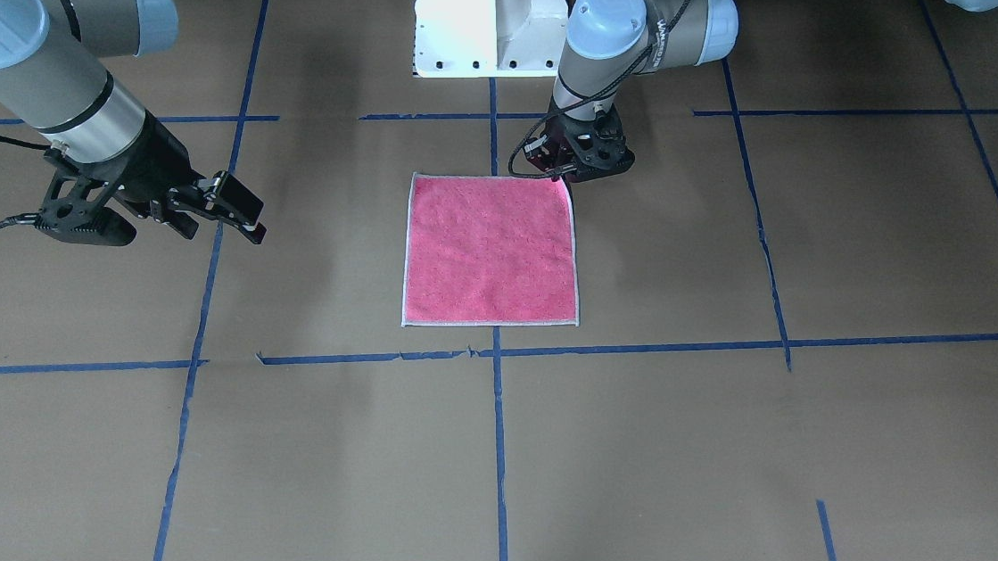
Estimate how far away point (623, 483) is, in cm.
77.4
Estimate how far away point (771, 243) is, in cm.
92.4
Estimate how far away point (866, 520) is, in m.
0.763
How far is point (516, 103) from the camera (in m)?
1.010
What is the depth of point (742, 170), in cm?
97.4
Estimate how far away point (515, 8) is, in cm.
99.6
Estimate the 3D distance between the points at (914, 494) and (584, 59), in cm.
67.4
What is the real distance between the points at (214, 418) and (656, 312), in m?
0.600
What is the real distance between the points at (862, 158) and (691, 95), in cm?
29.4
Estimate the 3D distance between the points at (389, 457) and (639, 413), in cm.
32.6
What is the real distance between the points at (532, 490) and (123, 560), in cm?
47.9
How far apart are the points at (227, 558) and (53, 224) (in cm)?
42.6
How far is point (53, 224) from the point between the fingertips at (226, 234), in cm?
18.5
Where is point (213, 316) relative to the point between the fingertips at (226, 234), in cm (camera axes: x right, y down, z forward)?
-9.1, 10.1, 14.5
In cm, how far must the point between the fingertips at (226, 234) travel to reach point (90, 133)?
20.0
